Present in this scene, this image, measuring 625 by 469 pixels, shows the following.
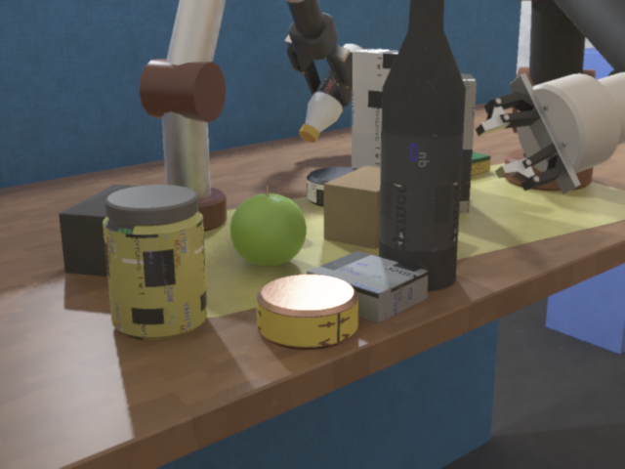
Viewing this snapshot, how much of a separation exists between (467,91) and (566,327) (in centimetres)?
196.7

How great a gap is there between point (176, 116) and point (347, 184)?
0.676ft

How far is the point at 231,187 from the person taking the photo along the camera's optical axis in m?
1.147

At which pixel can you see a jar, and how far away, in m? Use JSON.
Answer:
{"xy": [155, 261], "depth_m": 0.656}

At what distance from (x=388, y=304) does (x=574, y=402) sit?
1.818m

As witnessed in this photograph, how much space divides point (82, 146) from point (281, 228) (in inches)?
20.87

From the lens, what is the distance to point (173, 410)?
577 millimetres

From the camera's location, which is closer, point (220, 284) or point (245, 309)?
point (245, 309)

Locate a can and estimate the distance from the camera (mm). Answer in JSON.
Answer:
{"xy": [307, 312], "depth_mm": 654}

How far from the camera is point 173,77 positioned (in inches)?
35.76

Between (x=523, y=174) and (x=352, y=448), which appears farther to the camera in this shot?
(x=352, y=448)

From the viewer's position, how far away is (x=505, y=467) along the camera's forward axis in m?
2.050

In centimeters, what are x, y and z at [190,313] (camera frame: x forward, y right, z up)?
(68.5, -10.1, -6.5)

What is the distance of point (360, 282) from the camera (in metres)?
0.727

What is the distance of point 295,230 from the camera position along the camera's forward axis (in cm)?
81.9

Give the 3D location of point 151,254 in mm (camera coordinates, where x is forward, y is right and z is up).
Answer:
(653, -127, -16)

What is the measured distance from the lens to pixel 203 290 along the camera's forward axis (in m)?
0.698

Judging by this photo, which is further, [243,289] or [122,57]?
[122,57]

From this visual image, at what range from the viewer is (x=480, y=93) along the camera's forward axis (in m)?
1.803
